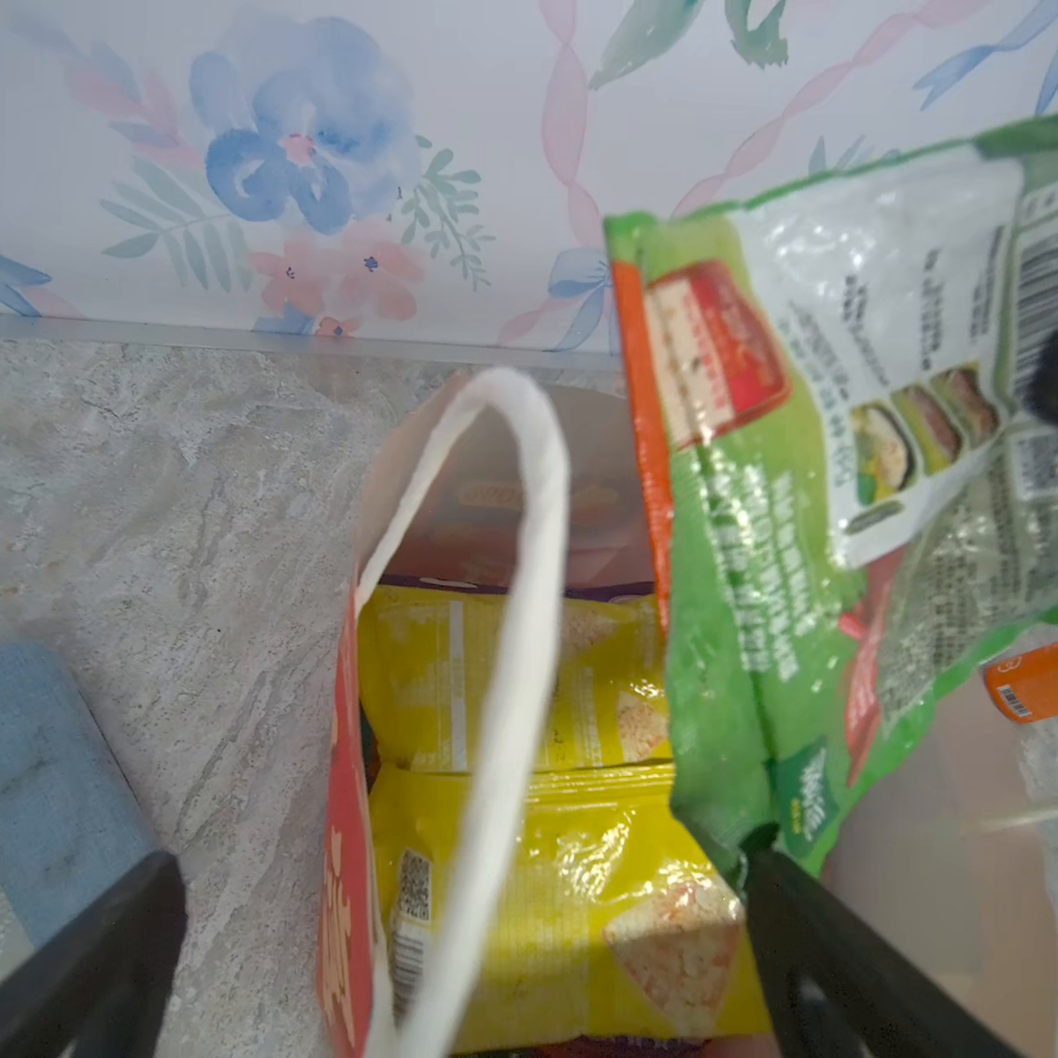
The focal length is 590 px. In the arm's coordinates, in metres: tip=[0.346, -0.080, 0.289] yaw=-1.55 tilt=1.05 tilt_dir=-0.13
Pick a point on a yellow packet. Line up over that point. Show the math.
Yellow packet: at (618, 945)
Where the gripper would land: (334, 932)
Offset right in the picture ≈ 0.061 m
Offset up in the picture ≈ -0.007 m
Picture right, in the arm's axes = (cos(yaw), sin(yaw)) = (cos(-1.55), sin(-1.55)) = (0.021, -1.000)
Picture up, in the arm's axes = (-sin(yaw), cos(yaw)) = (1.000, 0.021)
Move = offset right * picture right + offset up * picture up = 0.061 * (0.021, -1.000) + (-0.007) * (1.000, 0.021) = (-0.006, -0.061) m
New position = tip + move = (0.346, -0.080) + (-0.006, -0.061) = (0.340, -0.141) m
Length of the move = sqrt((-0.006)^2 + (-0.061)^2) = 0.061 m
Lined up before moving (within 0.02 m)? 0.061 >= 0.02, so no
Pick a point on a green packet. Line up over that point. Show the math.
Green packet: at (876, 519)
Where the gripper would land: (334, 932)
Offset right in the picture ≈ 0.066 m
Offset up in the picture ≈ 0.052 m
Picture right, in the arm's axes = (cos(yaw), sin(yaw)) = (cos(-1.55), sin(-1.55)) = (0.021, -1.000)
Picture up, in the arm's axes = (-sin(yaw), cos(yaw)) = (1.000, 0.021)
Move = offset right * picture right + offset up * picture up = 0.066 * (0.021, -1.000) + 0.052 * (1.000, 0.021) = (0.053, -0.065) m
New position = tip + move = (0.346, -0.080) + (0.053, -0.065) = (0.399, -0.145) m
Length of the move = sqrt(0.053^2 + (-0.065)^2) = 0.084 m
Lined up before moving (within 0.02 m)? 0.084 >= 0.02, so no
